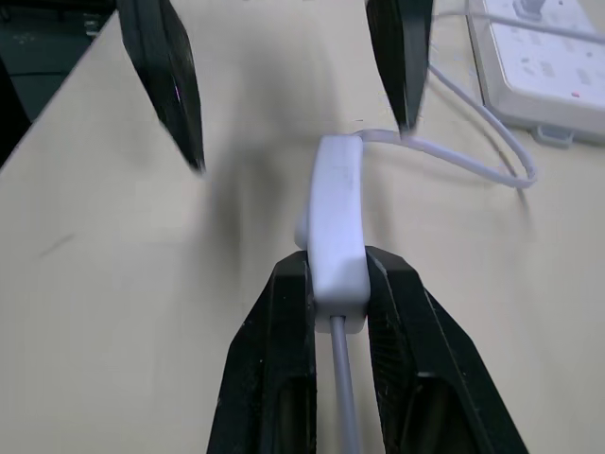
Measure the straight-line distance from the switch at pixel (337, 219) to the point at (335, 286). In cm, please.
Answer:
1.8 centimetres
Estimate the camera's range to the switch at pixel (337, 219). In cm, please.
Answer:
9.3 centimetres
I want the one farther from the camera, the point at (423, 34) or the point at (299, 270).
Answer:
the point at (423, 34)
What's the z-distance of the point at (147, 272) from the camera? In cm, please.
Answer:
16.0 centimetres
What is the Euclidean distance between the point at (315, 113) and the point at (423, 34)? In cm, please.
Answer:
13.2 centimetres
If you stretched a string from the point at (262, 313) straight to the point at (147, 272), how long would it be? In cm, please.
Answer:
10.5 centimetres
